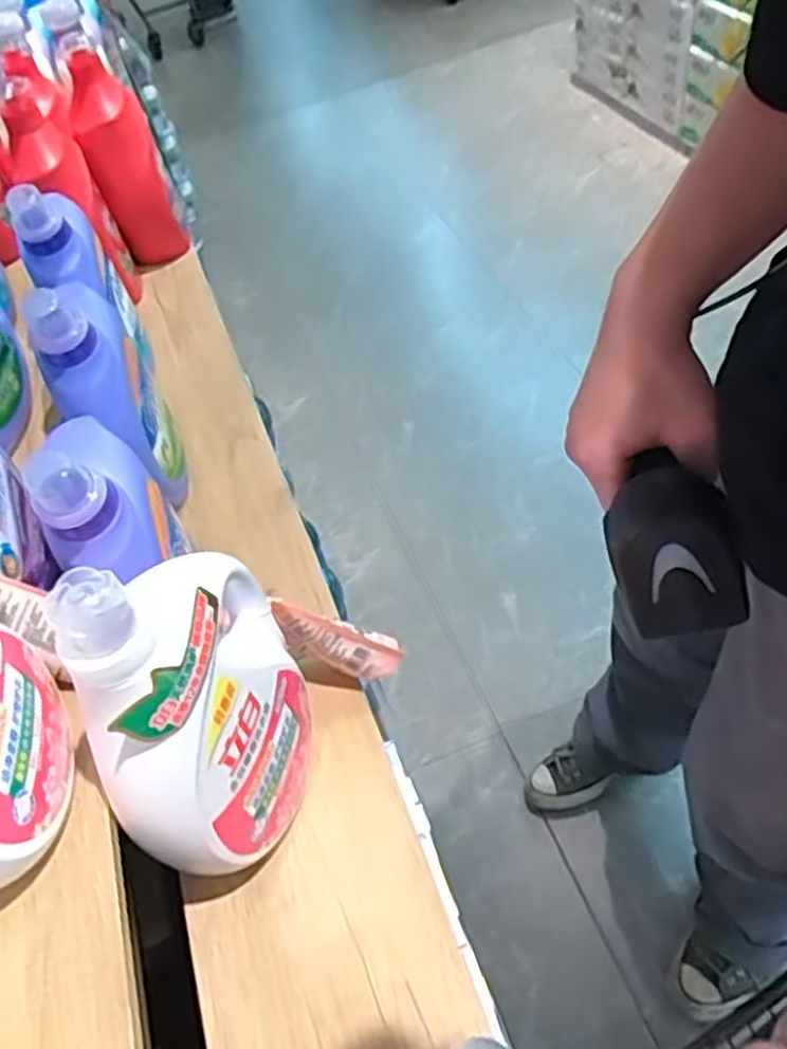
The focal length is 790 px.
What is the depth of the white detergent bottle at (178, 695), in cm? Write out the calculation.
Edges: (150, 568), (250, 868)
Actual span ≈ 23.3 cm
Span in the image = √((250 − 150)² + (868 − 568)²) = 316 px
Depth = focal length × actual span / span in the image = 790 × 23.3 / 316 = 58.2 cm
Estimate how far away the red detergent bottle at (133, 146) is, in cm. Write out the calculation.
Edges: (75, 50), (173, 262)
Actual span ≈ 39.8 cm
Span in the image = √((173 − 75)² + (262 − 50)²) = 234 px
Depth = focal length × actual span / span in the image = 790 × 39.8 / 234 = 134.4 cm
